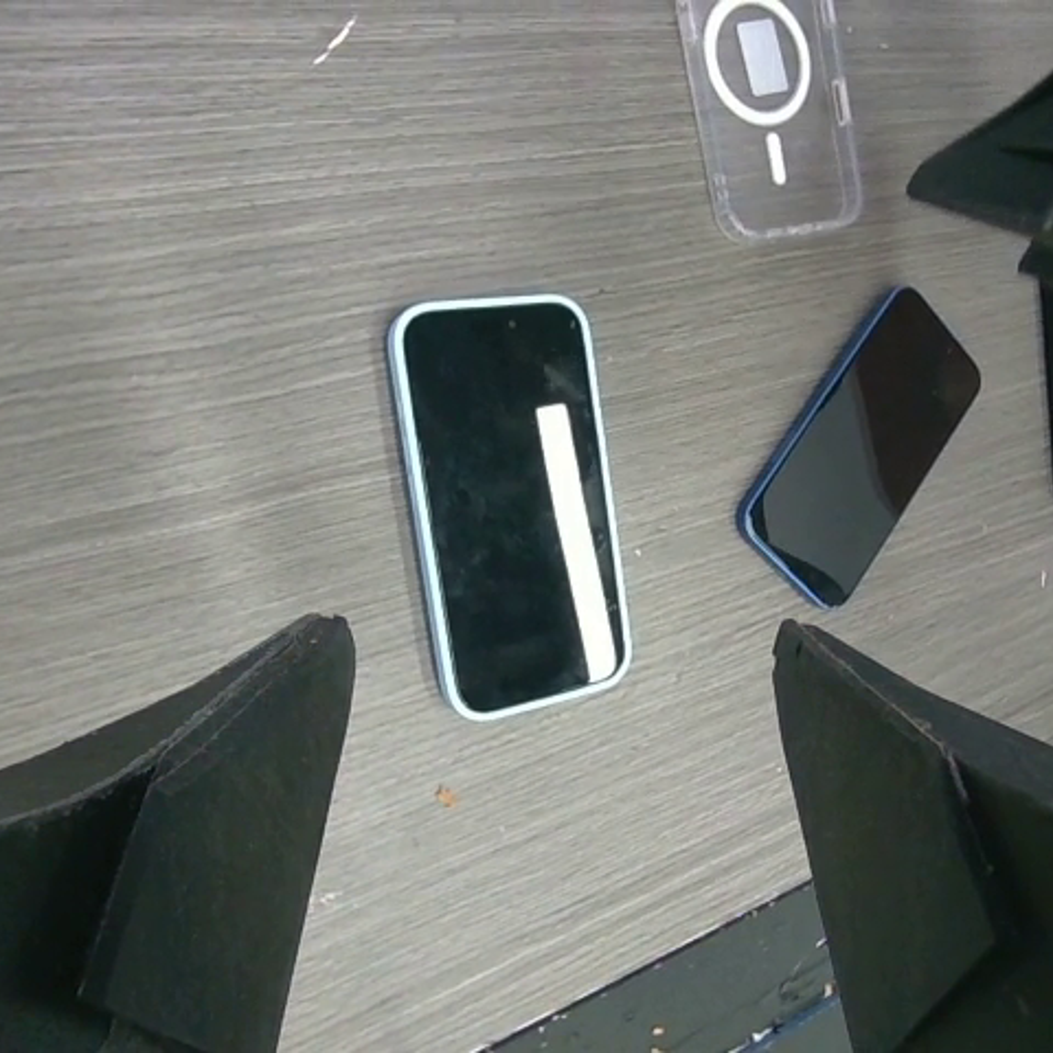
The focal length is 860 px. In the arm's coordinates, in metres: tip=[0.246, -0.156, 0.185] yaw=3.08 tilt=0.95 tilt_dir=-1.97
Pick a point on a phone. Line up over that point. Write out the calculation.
Phone: pixel (869, 437)
Going straight down, the gripper lands at: (358, 581)
Error right in the picture ≈ 0.227 m
Error up in the picture ≈ 0.061 m
Picture right, in the arm's axes = (cos(yaw), sin(yaw)) = (cos(3.08), sin(3.08)) = (-0.998, 0.062)
Picture up, in the arm's axes = (-sin(yaw), cos(yaw)) = (-0.062, -0.998)
Move = error right × picture right + error up × picture up = 0.227 × (-0.998, 0.062) + 0.061 × (-0.062, -0.998) = (-0.230, -0.047) m
Goal = tip + move = (0.246, -0.156) + (-0.230, -0.047) = (0.016, -0.203) m
Distance to move = √((-0.230)² + (-0.047)²) = 0.235 m
Lined up already (within 0.02 m)? 0.235 ≥ 0.02, so no
